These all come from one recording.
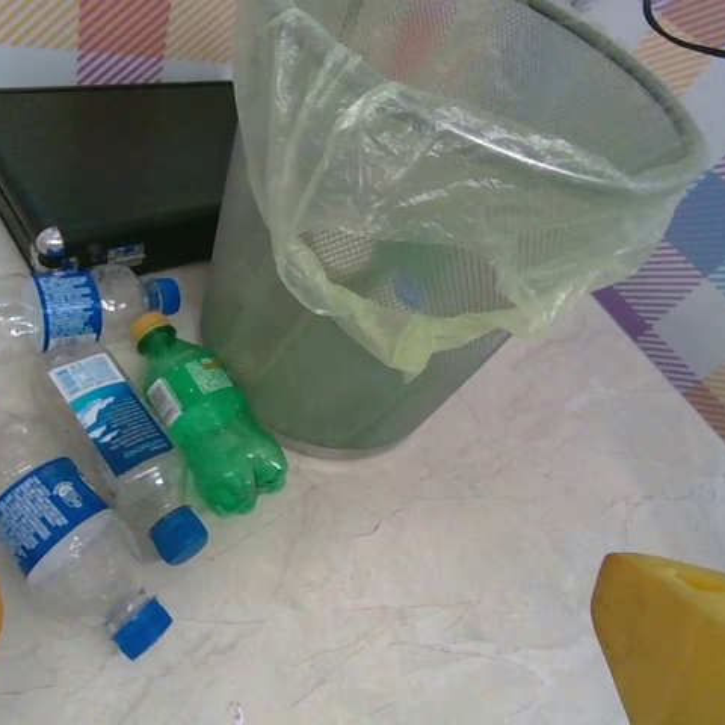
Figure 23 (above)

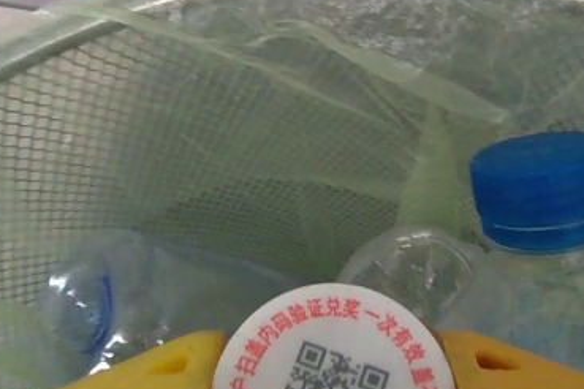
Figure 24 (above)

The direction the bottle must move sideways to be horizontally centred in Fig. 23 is right.
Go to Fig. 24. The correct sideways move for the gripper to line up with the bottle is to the right.
